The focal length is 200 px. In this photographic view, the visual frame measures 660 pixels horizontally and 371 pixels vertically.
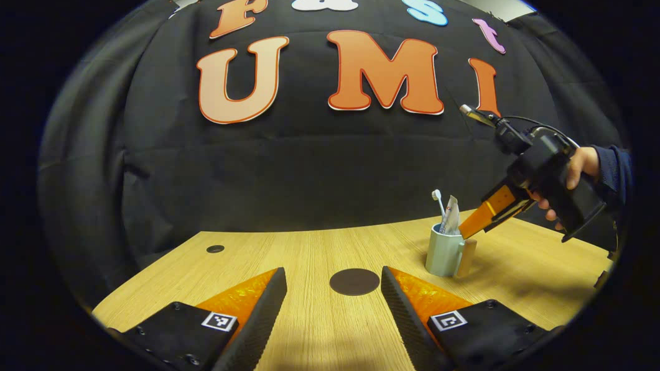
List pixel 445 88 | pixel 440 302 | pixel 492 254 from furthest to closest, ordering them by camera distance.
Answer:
pixel 445 88
pixel 492 254
pixel 440 302

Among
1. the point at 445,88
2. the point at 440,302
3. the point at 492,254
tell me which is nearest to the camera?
the point at 440,302

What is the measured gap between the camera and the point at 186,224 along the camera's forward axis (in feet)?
1.98

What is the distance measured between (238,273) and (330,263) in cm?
21.7

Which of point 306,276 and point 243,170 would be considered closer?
point 306,276

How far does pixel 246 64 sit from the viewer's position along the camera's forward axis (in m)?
0.47

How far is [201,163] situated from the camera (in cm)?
54.9

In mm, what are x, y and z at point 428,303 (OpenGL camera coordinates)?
(55, -76, -83)

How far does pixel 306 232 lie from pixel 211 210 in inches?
13.62

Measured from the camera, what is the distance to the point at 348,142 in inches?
22.06

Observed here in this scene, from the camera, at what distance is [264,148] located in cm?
55.0

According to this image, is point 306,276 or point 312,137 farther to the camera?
point 312,137

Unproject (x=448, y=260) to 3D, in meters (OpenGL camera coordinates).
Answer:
(0.235, -0.168, -0.318)

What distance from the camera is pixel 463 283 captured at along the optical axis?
0.28 m

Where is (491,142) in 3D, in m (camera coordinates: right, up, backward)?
(0.639, 0.196, -0.583)

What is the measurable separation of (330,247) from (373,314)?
0.28m

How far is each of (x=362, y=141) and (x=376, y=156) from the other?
0.217ft

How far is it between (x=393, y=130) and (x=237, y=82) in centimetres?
50.5

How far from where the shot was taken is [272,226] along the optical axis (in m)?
0.62

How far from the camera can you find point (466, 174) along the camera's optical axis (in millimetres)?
614

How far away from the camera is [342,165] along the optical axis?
1.899 feet

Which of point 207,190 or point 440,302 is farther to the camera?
point 207,190

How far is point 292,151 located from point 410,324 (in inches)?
21.37
